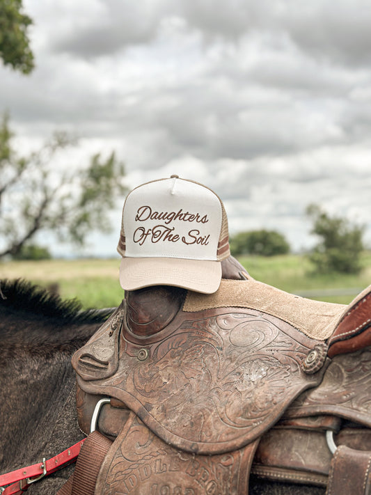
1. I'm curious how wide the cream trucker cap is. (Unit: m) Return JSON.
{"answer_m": 0.186}
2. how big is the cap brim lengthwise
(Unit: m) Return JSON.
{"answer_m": 0.170}
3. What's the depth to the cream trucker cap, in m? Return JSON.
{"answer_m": 1.109}
